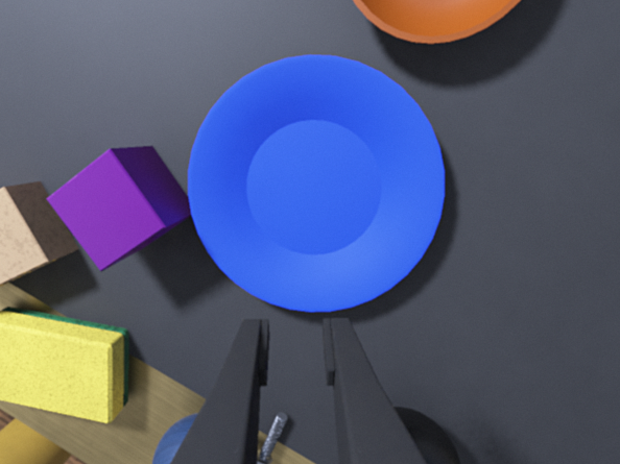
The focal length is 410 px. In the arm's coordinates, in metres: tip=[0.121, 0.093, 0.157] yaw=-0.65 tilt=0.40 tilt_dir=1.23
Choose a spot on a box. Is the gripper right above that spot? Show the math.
Box: pixel (5, 240)
Going straight down, the gripper lands at: (320, 236)
Error right in the picture ≈ -0.193 m
Error up in the picture ≈ 0.001 m
Picture right, in the arm's axes = (cos(yaw), sin(yaw)) = (cos(-0.65), sin(-0.65)) = (0.796, -0.605)
Picture up, in the arm's axes = (-sin(yaw), cos(yaw)) = (0.605, 0.796)
Move = error right × picture right + error up × picture up = -0.193 × (0.796, -0.605) + 0.001 × (0.605, 0.796) = (-0.153, 0.118) m
Target = tip + move = (0.121, 0.093) + (-0.153, 0.118) = (-0.032, 0.211) m
Distance to move = √((-0.153)² + 0.118²) = 0.193 m
Lined up (within 0.02 m)? 0.193 ≥ 0.02, so no
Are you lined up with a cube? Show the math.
Cube: pixel (121, 203)
Going straight down, the gripper lands at: (320, 236)
Error right in the picture ≈ -0.101 m
Error up in the picture ≈ 0.027 m
Picture right, in the arm's axes = (cos(yaw), sin(yaw)) = (cos(-0.65), sin(-0.65)) = (0.796, -0.605)
Picture up, in the arm's axes = (-sin(yaw), cos(yaw)) = (0.605, 0.796)
Move = error right × picture right + error up × picture up = -0.101 × (0.796, -0.605) + 0.027 × (0.605, 0.796) = (-0.064, 0.083) m
Target = tip + move = (0.121, 0.093) + (-0.064, 0.083) = (0.057, 0.176) m
Distance to move = √((-0.064)² + 0.083²) = 0.105 m
Lined up (within 0.02 m)? 0.105 ≥ 0.02, so no
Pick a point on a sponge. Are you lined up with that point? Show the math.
Sponge: pixel (55, 363)
Going straight down, the gripper lands at: (320, 236)
Error right in the picture ≈ -0.180 m
Error up in the picture ≈ -0.088 m
Picture right, in the arm's axes = (cos(yaw), sin(yaw)) = (cos(-0.65), sin(-0.65)) = (0.796, -0.605)
Picture up, in the arm's axes = (-sin(yaw), cos(yaw)) = (0.605, 0.796)
Move = error right × picture right + error up × picture up = -0.180 × (0.796, -0.605) + (-0.088) × (0.605, 0.796) = (-0.197, 0.039) m
Target = tip + move = (0.121, 0.093) + (-0.197, 0.039) = (-0.076, 0.132) m
Distance to move = √((-0.197)² + 0.039²) = 0.201 m
Lined up (within 0.02 m)? 0.201 ≥ 0.02, so no
